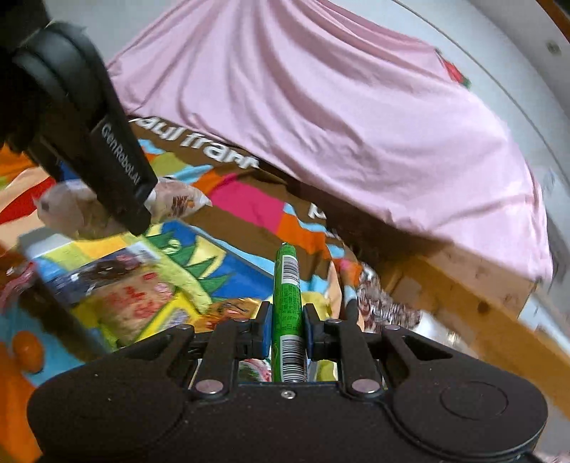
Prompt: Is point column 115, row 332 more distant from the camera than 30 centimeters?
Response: No.

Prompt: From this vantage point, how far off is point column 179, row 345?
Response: Somewhere near 0.074 meters.

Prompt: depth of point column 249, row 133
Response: About 0.615 meters from the camera.

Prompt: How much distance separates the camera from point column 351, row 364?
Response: It's roughly 0.067 meters from the lens.

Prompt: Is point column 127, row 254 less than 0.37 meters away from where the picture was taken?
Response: Yes.

